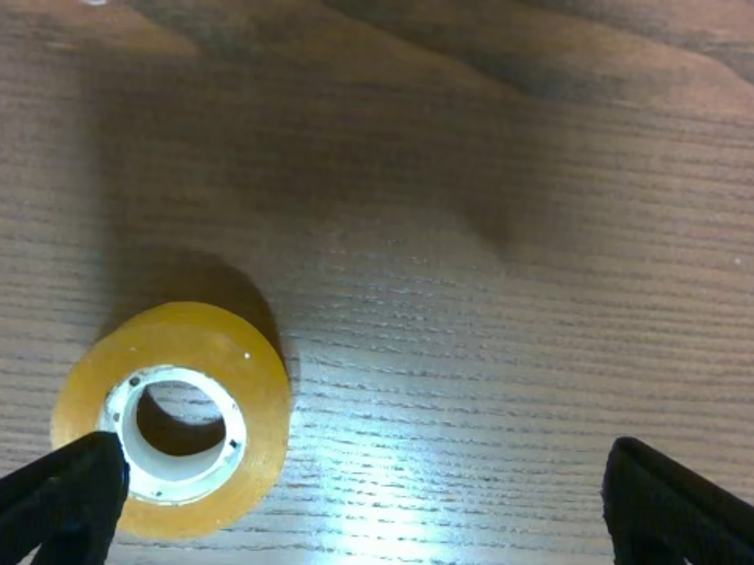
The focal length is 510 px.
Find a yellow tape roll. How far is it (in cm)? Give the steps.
Location: (186, 339)
Edges: (113, 334), (252, 507)
Size in pixels = sqrt((252 - 113)**2 + (507 - 334)**2) = 222 px
True size ~ 5.3 cm
Distance from the camera = focal length * true size / size in pixels = 510 * 5.3 / 222 = 12.2 cm
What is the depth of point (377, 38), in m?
0.123
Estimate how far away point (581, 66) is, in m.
0.129
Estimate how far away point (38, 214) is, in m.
0.123
